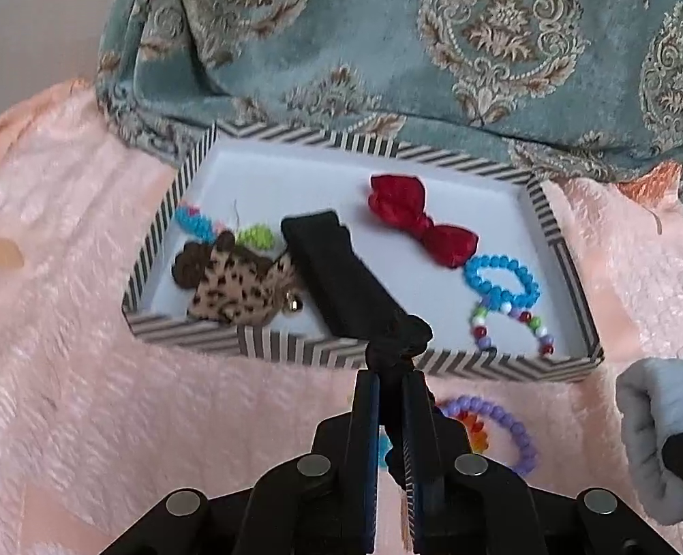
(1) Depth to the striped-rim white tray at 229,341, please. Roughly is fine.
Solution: I'd estimate 10 in.
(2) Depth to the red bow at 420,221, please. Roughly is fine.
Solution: I'd estimate 13 in.
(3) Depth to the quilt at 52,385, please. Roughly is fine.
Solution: I'd estimate 9 in.
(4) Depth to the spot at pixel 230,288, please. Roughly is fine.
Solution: I'd estimate 9 in.
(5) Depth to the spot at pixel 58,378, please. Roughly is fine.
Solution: I'd estimate 9 in.
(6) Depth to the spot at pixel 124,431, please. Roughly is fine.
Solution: I'd estimate 8 in.
